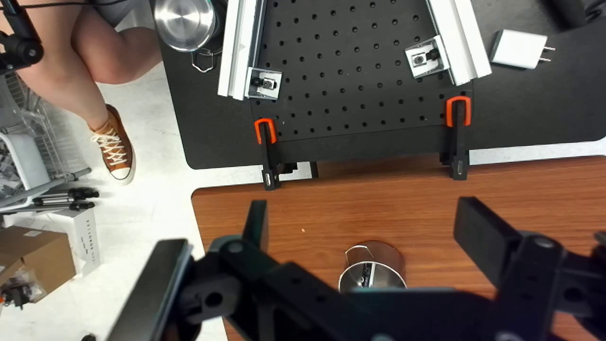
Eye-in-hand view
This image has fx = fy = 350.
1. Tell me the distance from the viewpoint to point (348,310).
Around 0.077 meters
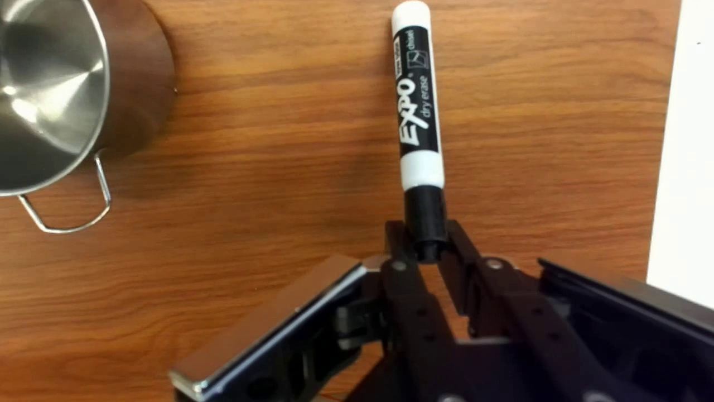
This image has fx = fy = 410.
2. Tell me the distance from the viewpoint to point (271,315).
Around 0.103 meters
